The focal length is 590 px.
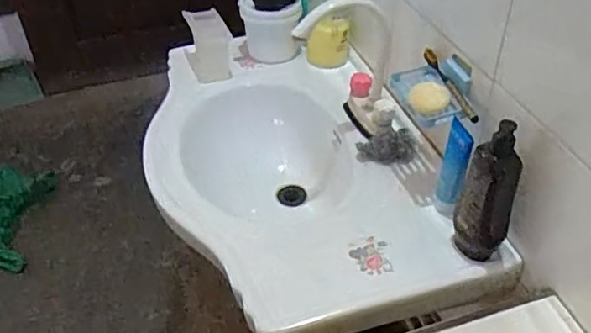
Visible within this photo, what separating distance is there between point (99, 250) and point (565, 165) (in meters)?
1.475

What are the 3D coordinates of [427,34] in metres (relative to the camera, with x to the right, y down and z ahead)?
(0.225, -0.225, 0.999)

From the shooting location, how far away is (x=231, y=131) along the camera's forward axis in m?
1.189

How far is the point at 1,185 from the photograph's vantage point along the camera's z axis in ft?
6.489

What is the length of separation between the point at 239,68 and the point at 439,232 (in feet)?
2.005

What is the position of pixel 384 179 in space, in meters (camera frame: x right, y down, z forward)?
(0.149, 0.022, 0.987)

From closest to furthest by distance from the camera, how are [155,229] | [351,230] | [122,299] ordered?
1. [351,230]
2. [122,299]
3. [155,229]

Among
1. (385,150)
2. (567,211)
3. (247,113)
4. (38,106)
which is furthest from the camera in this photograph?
(38,106)

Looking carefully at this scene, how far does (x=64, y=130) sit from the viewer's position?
7.988 feet

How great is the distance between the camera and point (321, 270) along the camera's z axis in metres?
0.837

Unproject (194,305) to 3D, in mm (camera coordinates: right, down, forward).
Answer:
(-299, 411, 1759)

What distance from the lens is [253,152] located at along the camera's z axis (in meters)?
1.176

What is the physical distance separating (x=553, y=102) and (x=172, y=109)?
747 millimetres

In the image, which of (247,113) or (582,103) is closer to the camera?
(582,103)

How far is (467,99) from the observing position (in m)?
0.868

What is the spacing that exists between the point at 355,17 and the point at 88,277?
3.783 ft

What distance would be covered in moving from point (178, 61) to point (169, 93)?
10.5 centimetres

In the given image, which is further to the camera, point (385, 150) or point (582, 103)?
point (385, 150)

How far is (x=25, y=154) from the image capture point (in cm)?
242.9

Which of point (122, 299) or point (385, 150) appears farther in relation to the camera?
point (122, 299)

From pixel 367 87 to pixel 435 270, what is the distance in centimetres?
42.6

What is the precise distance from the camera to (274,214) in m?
1.160

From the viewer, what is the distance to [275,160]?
116.1cm
